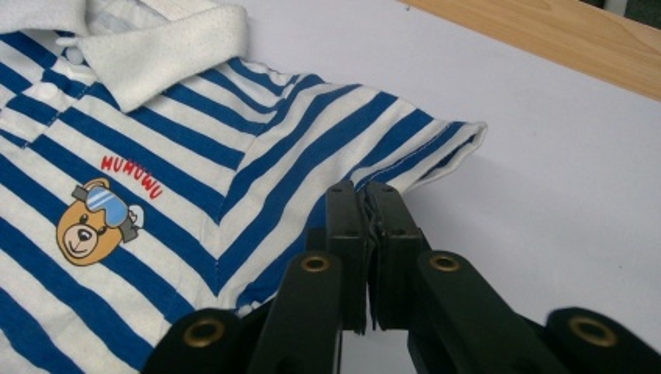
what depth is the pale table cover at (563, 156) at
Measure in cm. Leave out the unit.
18.3
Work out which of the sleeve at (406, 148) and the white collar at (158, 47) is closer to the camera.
sleeve
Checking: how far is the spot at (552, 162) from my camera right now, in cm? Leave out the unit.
18.1
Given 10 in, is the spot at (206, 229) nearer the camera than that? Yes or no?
yes
